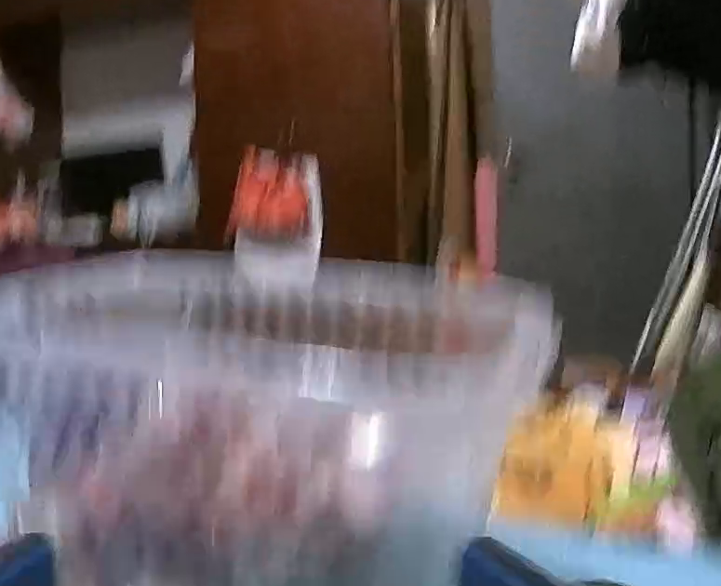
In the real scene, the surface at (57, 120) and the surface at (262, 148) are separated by 146 centimetres, point to point.
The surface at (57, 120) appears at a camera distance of 330 centimetres.
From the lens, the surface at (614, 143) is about 249 centimetres away.
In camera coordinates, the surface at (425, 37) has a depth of 269 centimetres.
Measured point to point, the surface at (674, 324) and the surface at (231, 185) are 167 centimetres apart.
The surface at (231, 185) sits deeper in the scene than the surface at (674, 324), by 93 centimetres.
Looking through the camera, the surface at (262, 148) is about 254 centimetres away.
